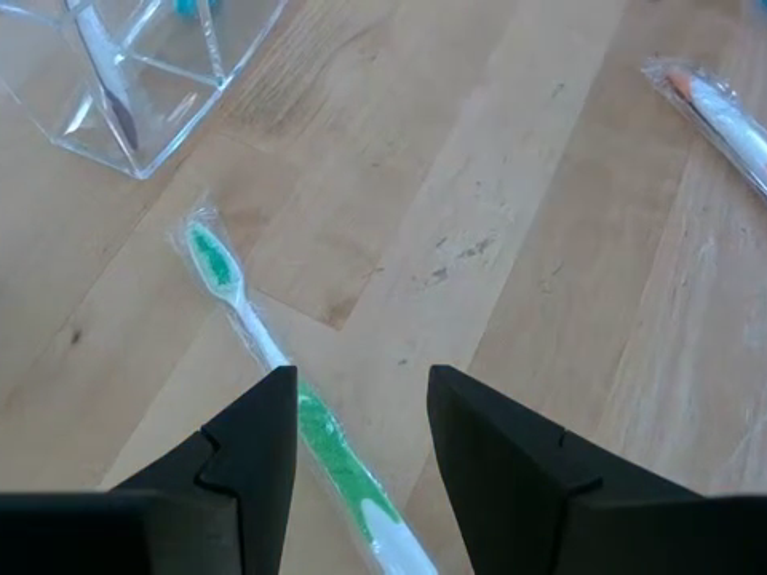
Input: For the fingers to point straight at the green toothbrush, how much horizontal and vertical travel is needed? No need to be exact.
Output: Right by 1 inch, then down by 3 inches
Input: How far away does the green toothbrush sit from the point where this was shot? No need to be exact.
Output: Approximately 6 inches
